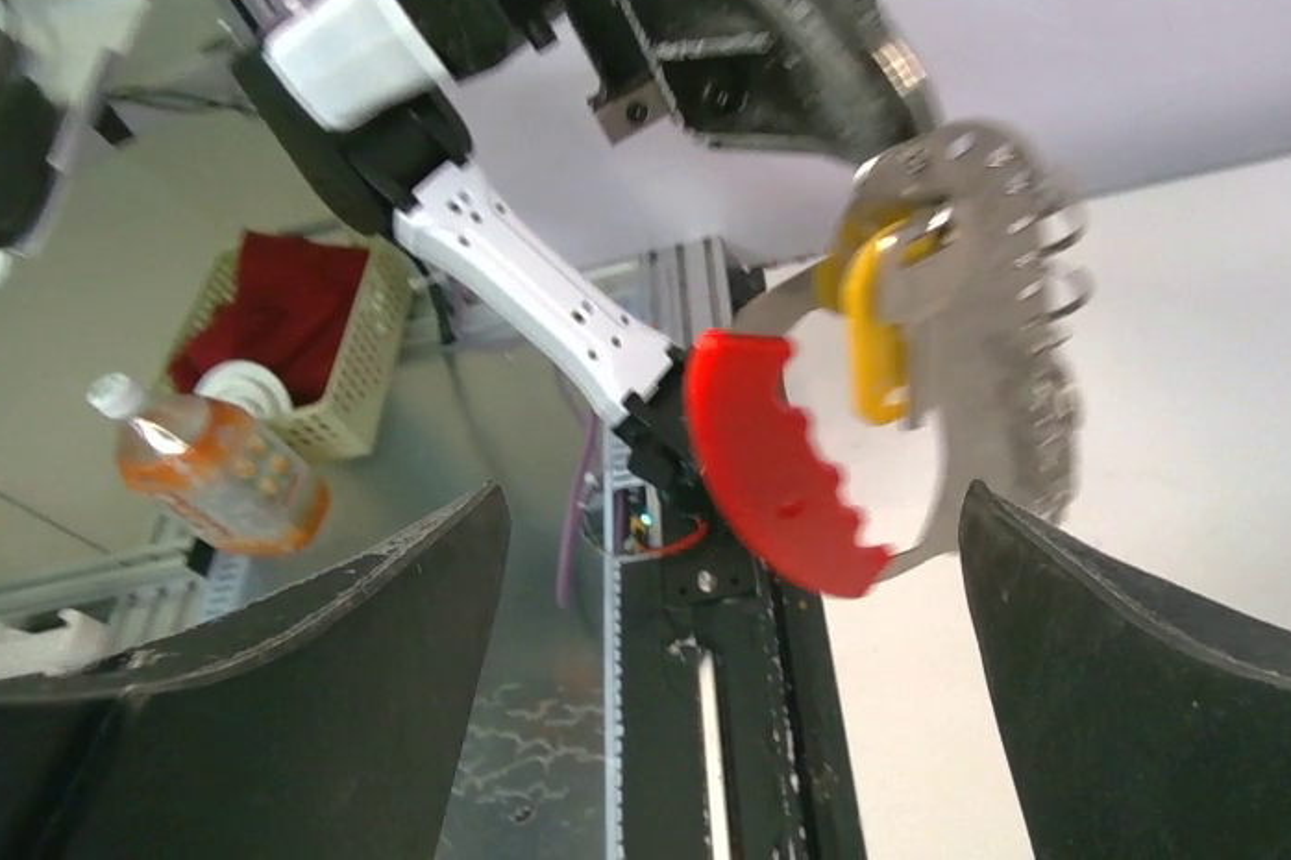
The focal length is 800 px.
If this photo were printed across a two-page spread, which page would the red cloth at <278, 328> be on, right or left? -> Left.
Suppose the image were accidentally flipped left-to-right. On which side of centre would the red cloth at <278, 328> then be, right or left? -> Right.
